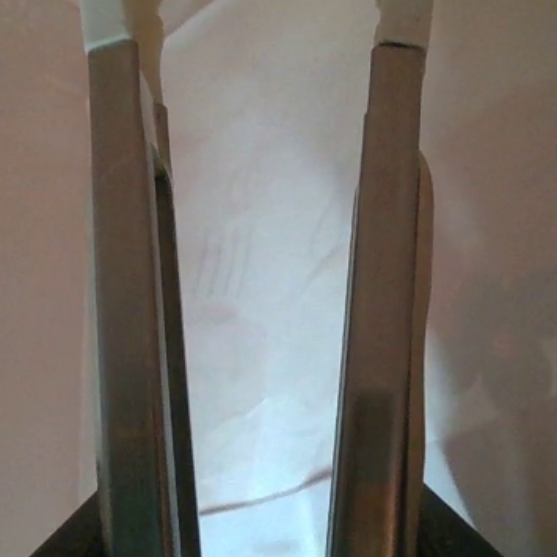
Operator: Looking at this frame, how far are the fingertips from the white bag at column 261, row 306? A rough figure will do.
Robot: 14 cm
